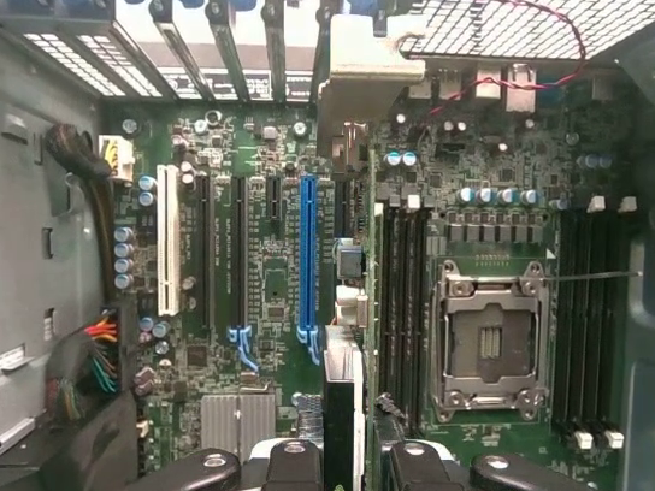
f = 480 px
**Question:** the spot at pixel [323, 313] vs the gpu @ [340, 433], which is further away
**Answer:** It would be the spot at pixel [323, 313].

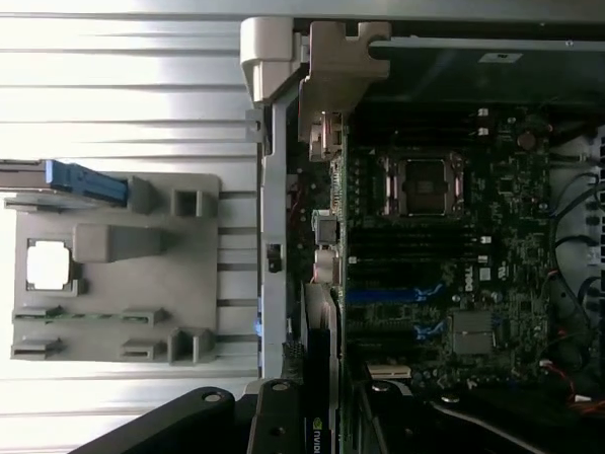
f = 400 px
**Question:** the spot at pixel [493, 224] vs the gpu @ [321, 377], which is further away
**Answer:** It would be the spot at pixel [493, 224].

